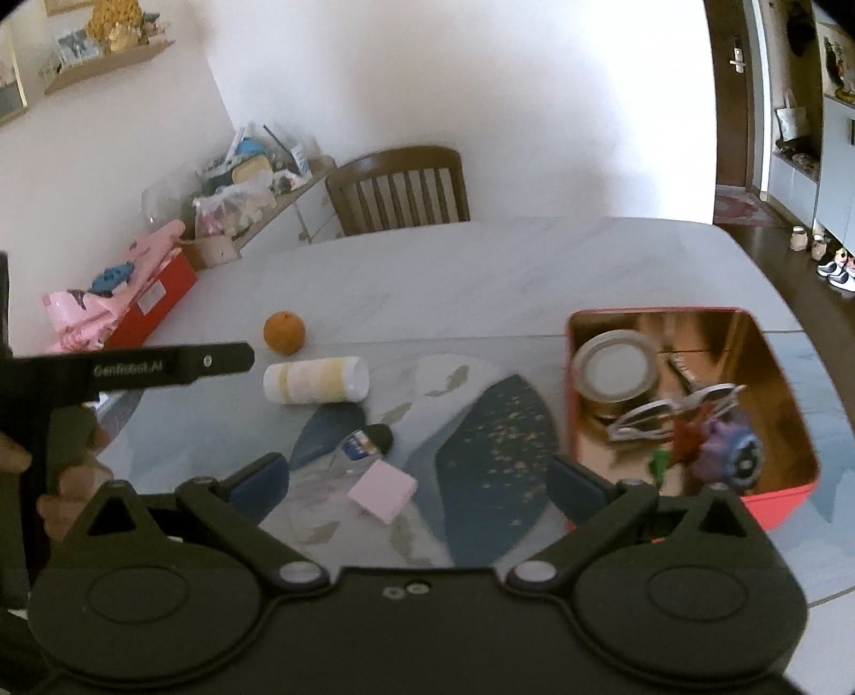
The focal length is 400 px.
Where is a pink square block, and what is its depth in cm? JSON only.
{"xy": [384, 488], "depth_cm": 30.2}
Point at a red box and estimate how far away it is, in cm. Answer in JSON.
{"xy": [176, 278], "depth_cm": 74.3}
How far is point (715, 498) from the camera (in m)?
0.070
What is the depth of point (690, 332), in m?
0.299
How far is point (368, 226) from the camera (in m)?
1.292
